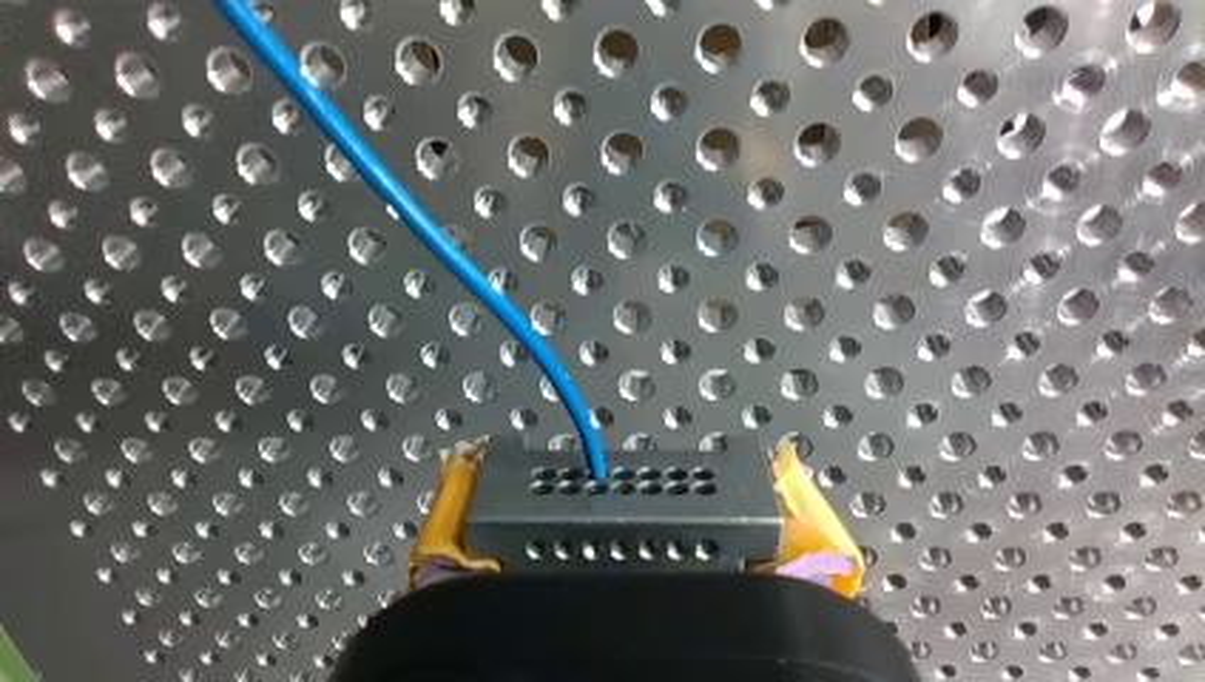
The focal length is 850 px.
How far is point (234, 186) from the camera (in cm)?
19.2
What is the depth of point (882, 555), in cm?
24.3
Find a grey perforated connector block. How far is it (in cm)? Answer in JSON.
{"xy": [680, 515], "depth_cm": 11.0}
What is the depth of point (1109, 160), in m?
0.17
